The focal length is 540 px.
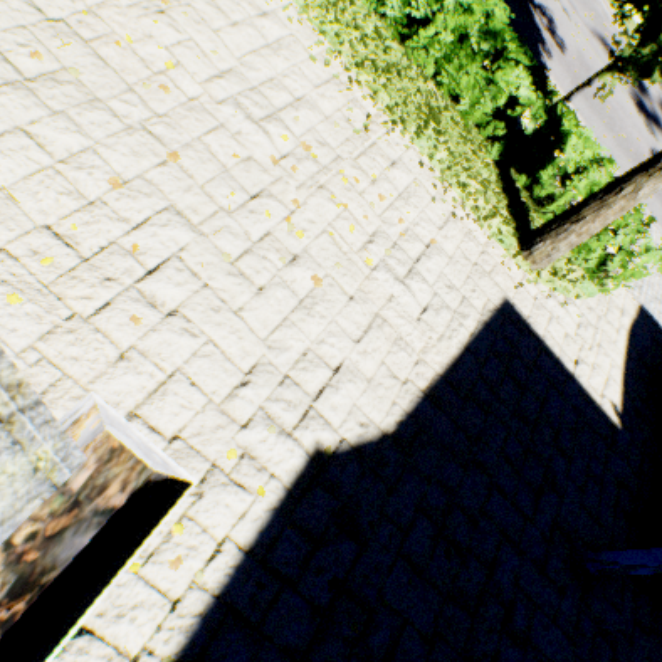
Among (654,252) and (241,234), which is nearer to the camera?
(241,234)

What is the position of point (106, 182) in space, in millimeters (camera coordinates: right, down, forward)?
(-1943, -1341, 5053)

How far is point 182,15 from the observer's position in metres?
6.20

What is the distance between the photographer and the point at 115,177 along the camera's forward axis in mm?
5105

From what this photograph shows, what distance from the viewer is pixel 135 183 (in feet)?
17.0

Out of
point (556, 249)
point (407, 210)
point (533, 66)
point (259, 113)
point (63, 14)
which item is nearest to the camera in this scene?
point (63, 14)

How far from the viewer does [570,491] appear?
703 centimetres

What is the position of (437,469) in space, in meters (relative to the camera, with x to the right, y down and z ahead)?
(1.21, 1.52, 5.93)

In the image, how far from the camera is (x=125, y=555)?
1101 millimetres

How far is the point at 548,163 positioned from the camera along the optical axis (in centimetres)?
848

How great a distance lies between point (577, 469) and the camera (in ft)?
23.9

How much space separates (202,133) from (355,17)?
4004mm

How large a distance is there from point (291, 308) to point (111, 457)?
444 cm

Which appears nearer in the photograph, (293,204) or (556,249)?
(293,204)

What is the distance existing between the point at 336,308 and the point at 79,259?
246 centimetres

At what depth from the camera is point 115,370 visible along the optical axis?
14.9 ft

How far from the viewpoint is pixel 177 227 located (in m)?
5.26

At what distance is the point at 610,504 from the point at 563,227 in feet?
13.6

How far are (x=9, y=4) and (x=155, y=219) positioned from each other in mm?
2294

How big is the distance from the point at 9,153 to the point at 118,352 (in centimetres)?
184

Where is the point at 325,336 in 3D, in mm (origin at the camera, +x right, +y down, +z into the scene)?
(-23, 45, 5740)

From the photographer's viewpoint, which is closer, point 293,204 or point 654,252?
point 293,204

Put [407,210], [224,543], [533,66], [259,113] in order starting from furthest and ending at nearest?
[533,66], [407,210], [259,113], [224,543]
